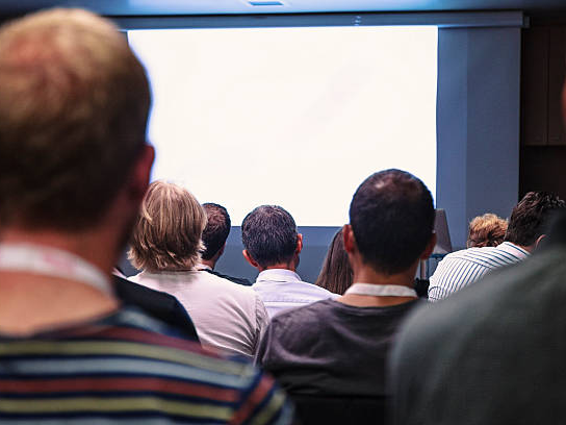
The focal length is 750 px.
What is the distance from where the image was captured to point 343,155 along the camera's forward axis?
6.81 meters

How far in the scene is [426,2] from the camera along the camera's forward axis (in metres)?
6.30

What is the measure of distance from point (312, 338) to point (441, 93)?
5329 mm

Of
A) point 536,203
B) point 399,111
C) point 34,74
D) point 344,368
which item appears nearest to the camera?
point 34,74

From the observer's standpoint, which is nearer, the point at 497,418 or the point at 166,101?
the point at 497,418

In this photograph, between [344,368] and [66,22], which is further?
[344,368]

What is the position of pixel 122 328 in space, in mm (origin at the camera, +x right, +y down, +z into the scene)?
(-137, 99, 646)

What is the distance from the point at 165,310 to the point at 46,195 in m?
1.09

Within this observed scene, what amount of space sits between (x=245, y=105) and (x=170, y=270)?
4711 millimetres

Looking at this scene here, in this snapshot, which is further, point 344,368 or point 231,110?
point 231,110

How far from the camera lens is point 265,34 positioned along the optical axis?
6.90 metres

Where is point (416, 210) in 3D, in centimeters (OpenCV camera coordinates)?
(31, 0, 174)

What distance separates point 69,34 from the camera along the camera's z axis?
0.65 metres

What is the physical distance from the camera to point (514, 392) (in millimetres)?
675

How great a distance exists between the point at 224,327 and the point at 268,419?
1.77 m

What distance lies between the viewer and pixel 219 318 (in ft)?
7.90

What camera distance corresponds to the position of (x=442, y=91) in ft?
21.8

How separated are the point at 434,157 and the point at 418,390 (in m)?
6.04

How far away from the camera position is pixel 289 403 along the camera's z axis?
715mm

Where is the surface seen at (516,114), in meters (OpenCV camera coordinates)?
(2.03, -0.85, 6.55)

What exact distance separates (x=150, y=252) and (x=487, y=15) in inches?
199

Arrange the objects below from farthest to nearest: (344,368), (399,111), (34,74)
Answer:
(399,111)
(344,368)
(34,74)

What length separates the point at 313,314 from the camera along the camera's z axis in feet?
5.43
